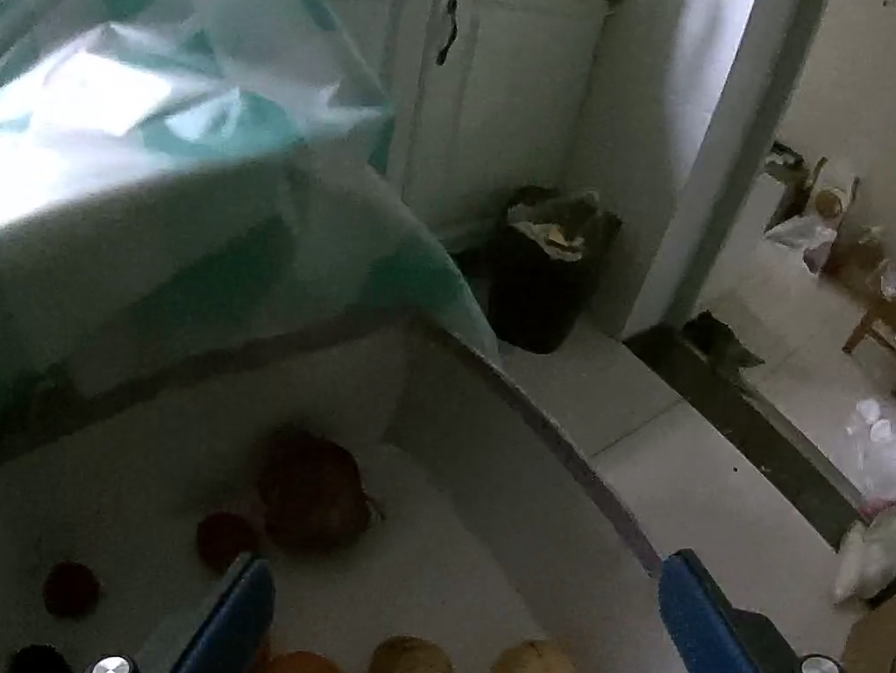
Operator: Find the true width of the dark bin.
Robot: 228 mm.
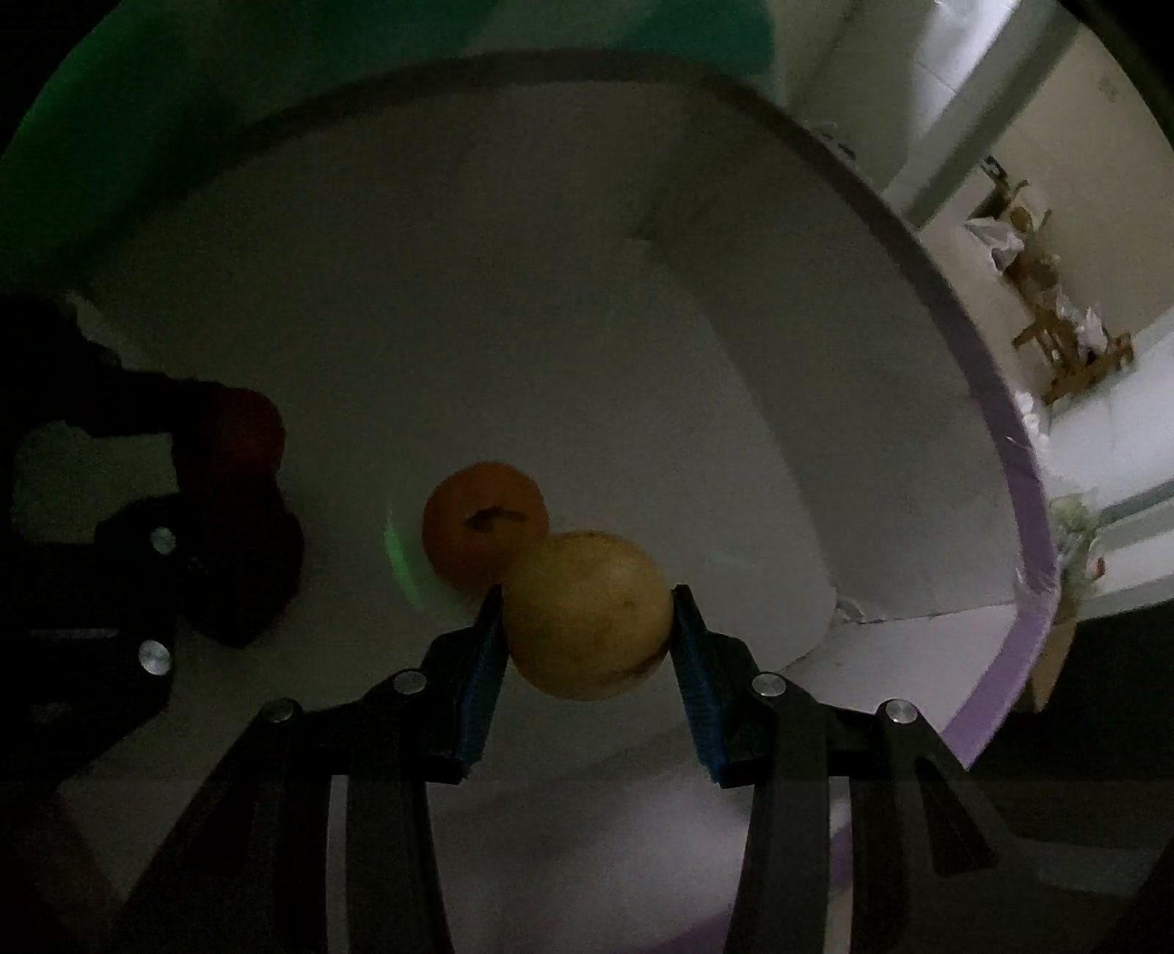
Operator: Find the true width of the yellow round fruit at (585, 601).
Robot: 41 mm.
